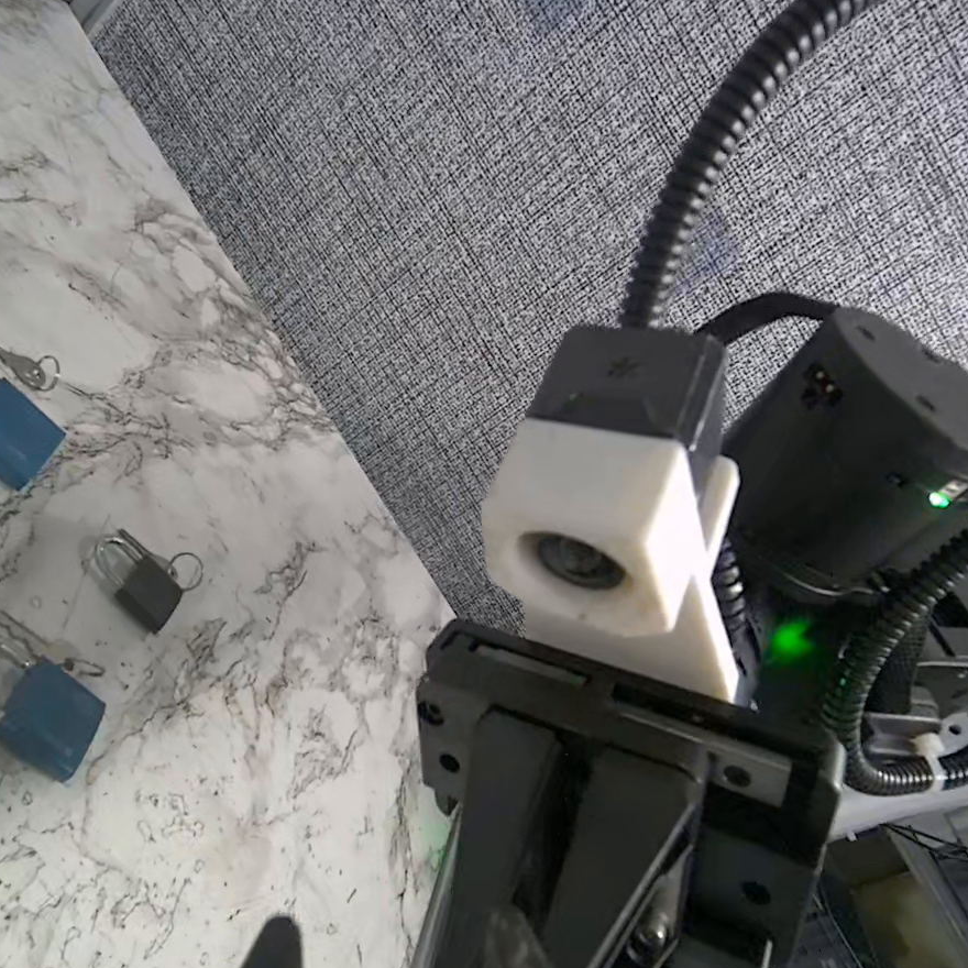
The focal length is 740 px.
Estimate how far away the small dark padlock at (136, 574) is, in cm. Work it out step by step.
True span ≈ 5.1 cm
Edges: (102, 540), (173, 610)
Span in pixels = √((173 − 102)² + (610 − 540)²) = 100 px
Distance from the camera = focal length × true span ÷ span in pixels = 740 × 5.1 ÷ 100 = 37.7 cm
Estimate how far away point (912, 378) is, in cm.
19.4
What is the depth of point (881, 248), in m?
0.604
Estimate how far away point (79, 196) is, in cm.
52.3
